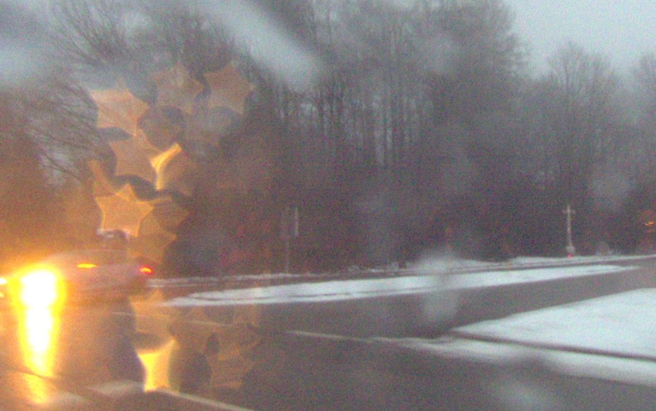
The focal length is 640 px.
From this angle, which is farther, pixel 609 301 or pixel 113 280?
pixel 113 280

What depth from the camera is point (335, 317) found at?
13.2 meters

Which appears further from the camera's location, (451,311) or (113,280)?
(113,280)

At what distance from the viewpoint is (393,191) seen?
4646 cm

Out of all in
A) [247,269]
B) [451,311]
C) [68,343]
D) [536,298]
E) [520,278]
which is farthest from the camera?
[247,269]

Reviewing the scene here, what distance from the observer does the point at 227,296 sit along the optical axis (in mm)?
17584

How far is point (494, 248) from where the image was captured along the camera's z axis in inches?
1690

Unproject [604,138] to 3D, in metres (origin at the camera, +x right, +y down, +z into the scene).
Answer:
(0.89, -0.21, 1.98)

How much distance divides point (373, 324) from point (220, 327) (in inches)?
111

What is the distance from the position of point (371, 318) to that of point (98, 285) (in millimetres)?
8940

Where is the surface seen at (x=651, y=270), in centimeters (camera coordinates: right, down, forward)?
(760, 147, 1423)

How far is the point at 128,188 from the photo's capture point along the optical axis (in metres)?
49.7

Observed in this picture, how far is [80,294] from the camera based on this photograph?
1788 centimetres

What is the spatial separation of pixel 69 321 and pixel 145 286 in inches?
232

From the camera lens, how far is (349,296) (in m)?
17.7

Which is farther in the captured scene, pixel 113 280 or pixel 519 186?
pixel 519 186

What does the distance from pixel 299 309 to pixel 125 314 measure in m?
3.77

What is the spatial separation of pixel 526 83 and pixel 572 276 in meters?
25.2

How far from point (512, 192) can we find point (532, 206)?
1956mm

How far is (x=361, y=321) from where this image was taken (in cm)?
1232

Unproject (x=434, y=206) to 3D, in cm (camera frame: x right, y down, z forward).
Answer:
(713, 7, 4237)

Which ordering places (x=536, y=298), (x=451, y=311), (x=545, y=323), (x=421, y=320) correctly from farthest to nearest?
1. (x=536, y=298)
2. (x=451, y=311)
3. (x=421, y=320)
4. (x=545, y=323)

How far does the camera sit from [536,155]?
216 centimetres
